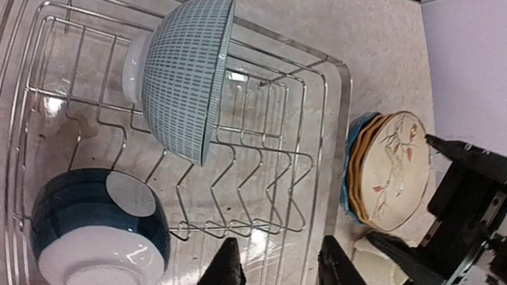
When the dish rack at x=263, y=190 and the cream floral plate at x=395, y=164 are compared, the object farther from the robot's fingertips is the cream floral plate.
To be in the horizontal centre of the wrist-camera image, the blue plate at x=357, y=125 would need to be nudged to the left.
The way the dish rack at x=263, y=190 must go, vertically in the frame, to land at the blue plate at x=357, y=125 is up.
